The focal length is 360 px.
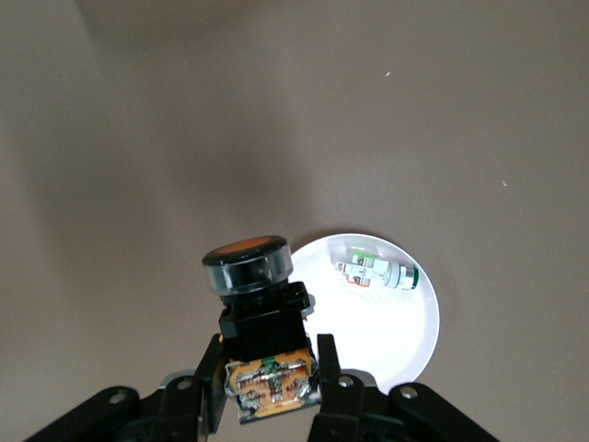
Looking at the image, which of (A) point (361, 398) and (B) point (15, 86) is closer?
(A) point (361, 398)

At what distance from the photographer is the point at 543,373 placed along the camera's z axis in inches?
15.11

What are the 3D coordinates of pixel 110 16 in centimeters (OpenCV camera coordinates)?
(-19.7, -21.9, 37.4)

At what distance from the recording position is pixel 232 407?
0.400 metres

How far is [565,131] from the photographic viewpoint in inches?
14.35

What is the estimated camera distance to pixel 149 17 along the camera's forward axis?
0.373m

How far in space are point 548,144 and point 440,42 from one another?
0.154m

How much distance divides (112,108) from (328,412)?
15.50 inches

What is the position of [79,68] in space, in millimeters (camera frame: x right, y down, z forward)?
(-234, -166, 379)

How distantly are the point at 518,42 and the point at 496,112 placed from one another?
2.86 inches

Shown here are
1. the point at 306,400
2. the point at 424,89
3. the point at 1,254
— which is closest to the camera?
the point at 306,400

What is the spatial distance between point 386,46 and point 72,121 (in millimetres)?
344

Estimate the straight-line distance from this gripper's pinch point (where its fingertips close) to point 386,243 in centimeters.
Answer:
22.9

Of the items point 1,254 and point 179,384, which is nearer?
point 179,384

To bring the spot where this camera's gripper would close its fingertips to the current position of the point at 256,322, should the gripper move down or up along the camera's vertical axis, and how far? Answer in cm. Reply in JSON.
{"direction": "up", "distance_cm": 2.3}

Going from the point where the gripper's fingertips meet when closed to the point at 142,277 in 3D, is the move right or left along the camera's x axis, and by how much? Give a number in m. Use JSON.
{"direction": "left", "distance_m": 0.161}

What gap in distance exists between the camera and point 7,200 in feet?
1.290

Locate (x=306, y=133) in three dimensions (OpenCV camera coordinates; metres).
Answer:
(0.010, -0.094, 0.375)

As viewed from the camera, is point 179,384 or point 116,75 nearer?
point 179,384

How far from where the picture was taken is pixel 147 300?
0.395 m

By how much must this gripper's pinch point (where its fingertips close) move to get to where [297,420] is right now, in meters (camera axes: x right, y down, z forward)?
(0.012, 0.163, 0.235)

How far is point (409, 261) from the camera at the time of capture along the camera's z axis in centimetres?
36.5

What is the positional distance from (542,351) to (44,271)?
55.7cm

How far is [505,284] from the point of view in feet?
1.242

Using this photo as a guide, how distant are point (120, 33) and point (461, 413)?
1.452 ft

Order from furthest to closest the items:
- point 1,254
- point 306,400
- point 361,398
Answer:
point 1,254, point 306,400, point 361,398

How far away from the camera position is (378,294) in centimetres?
38.0
